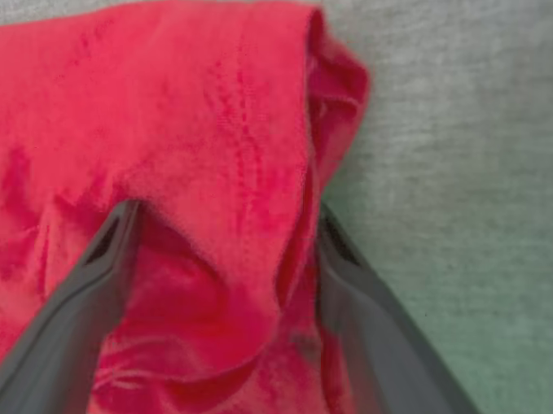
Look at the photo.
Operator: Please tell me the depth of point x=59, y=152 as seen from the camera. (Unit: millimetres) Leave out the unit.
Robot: 113
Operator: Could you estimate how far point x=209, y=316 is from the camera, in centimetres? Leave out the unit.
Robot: 10
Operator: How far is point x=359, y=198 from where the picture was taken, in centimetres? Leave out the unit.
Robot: 10
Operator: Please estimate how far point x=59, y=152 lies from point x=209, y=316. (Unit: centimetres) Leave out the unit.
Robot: 7
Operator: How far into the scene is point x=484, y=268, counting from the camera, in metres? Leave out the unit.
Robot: 0.09
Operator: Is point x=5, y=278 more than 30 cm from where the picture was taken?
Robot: nope
